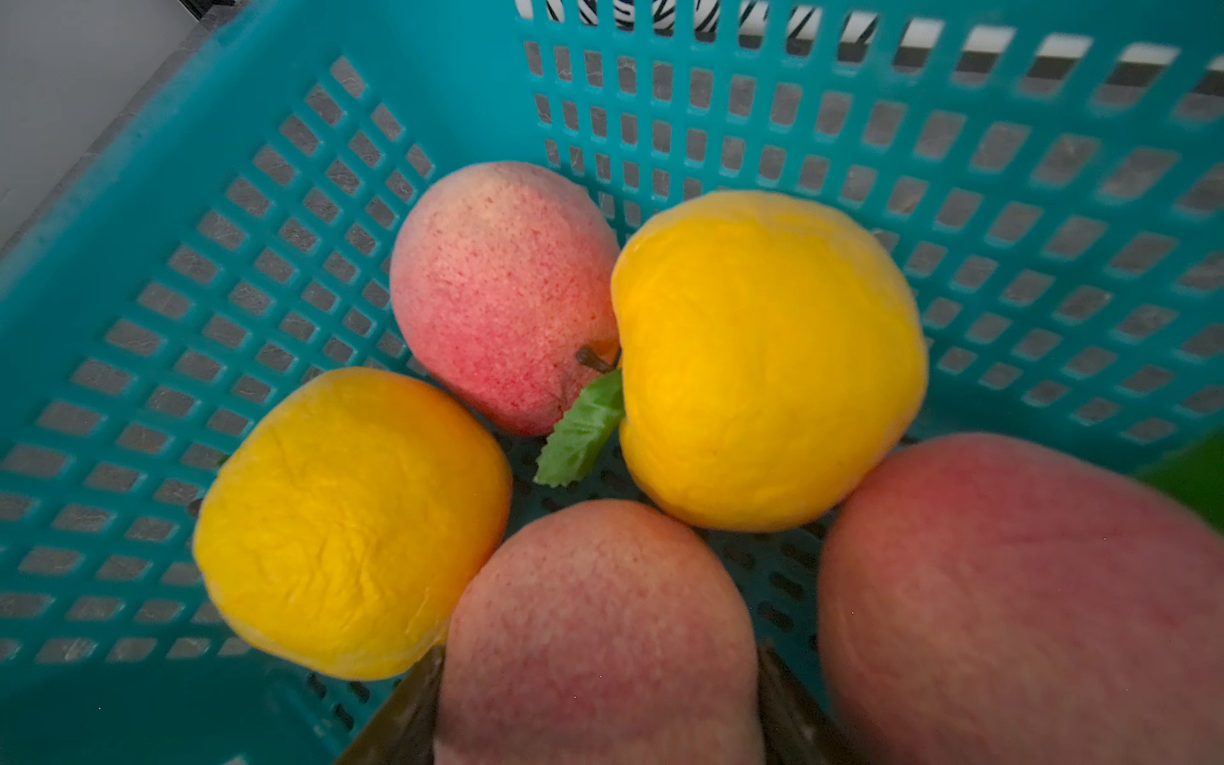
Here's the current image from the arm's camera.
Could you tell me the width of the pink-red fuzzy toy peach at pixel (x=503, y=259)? Around 56 mm.
